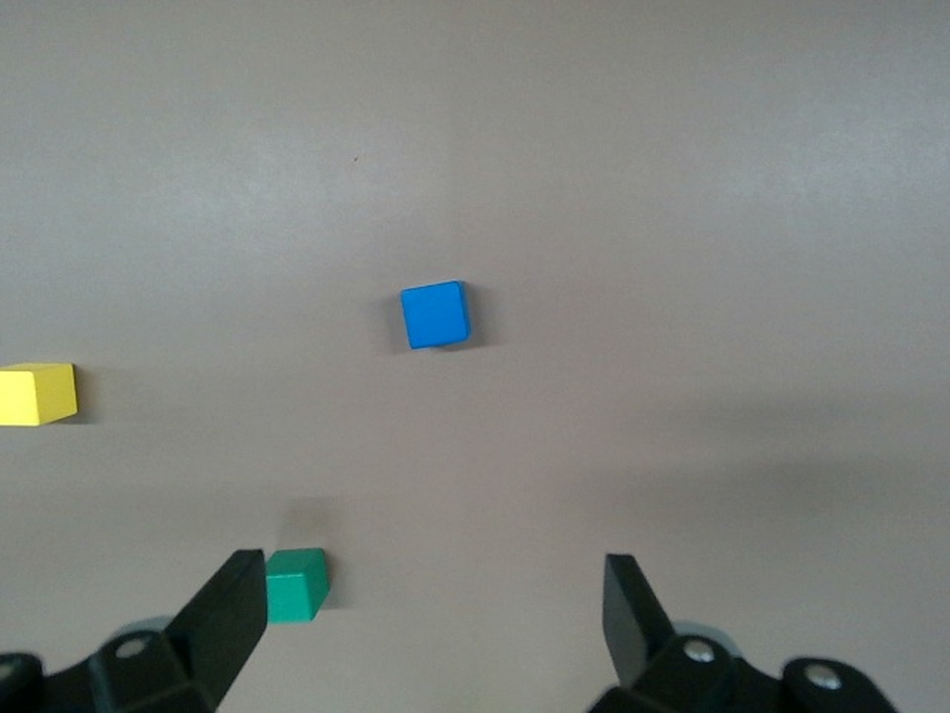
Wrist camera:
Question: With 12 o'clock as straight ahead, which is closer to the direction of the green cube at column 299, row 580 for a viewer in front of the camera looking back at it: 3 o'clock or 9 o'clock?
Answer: 3 o'clock.

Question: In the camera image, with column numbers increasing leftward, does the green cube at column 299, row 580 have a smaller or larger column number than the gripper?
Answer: Larger.

